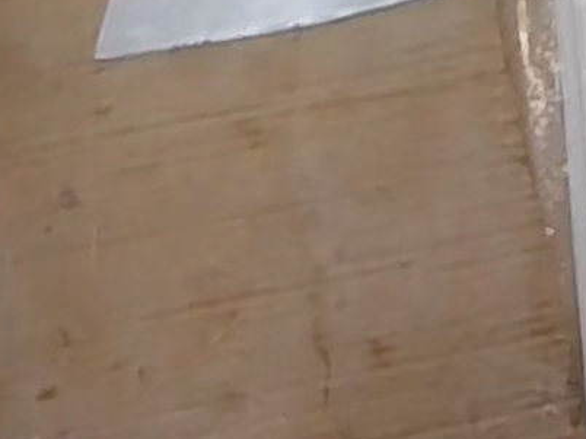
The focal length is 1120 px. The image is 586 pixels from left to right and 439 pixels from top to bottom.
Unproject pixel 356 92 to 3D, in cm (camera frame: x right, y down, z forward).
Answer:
(3.0, -5.9, 52.2)

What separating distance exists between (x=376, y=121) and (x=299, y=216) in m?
0.057

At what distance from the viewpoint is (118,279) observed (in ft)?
1.702

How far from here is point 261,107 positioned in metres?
0.525

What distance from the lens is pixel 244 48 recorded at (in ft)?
1.726

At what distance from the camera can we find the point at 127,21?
0.534m

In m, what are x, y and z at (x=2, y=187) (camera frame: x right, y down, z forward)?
(-0.133, -0.015, 0.529)

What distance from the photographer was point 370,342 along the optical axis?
0.504 metres

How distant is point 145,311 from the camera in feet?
1.691

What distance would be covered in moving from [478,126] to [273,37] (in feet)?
0.345

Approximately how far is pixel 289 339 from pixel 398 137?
0.105 metres

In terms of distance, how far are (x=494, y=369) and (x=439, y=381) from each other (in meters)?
0.025

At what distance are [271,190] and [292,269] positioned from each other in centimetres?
3.8

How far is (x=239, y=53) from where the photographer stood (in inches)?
20.78

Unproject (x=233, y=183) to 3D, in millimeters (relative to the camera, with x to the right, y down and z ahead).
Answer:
(-27, -17, 520)

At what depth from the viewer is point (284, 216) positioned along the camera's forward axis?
1.693 feet

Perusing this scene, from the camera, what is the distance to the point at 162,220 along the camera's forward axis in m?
0.521

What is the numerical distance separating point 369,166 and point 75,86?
14.3 centimetres
